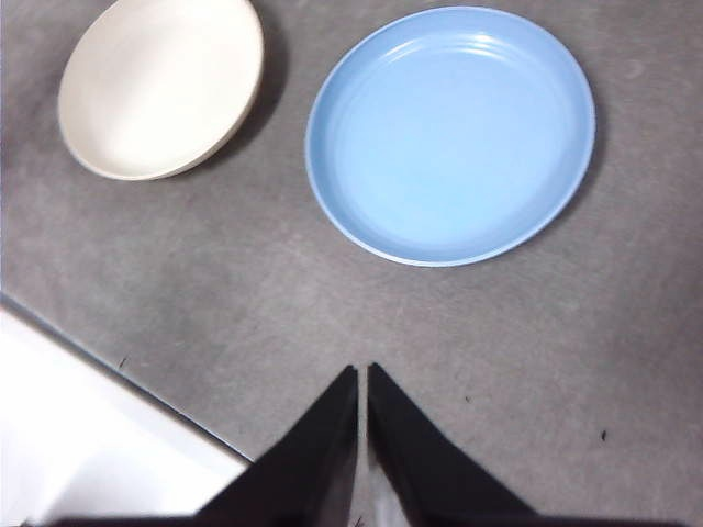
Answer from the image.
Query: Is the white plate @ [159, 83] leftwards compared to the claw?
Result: yep
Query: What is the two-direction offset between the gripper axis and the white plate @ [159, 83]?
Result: Move 18.2 centimeters to the left and 5.9 centimeters up.
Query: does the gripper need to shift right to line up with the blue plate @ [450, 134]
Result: yep
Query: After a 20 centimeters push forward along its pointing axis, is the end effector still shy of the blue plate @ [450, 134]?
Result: yep
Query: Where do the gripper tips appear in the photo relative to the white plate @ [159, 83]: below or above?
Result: In the photo, the gripper tips are below the white plate @ [159, 83].
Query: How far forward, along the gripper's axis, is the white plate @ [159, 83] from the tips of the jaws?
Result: 37.5 centimeters or so.
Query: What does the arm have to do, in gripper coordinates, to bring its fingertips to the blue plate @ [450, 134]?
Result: The fingertips will meet the blue plate @ [450, 134] after a gripper-frame move of 6.8 centimeters to the right, 2.7 centimeters up and 27.6 centimeters forward.
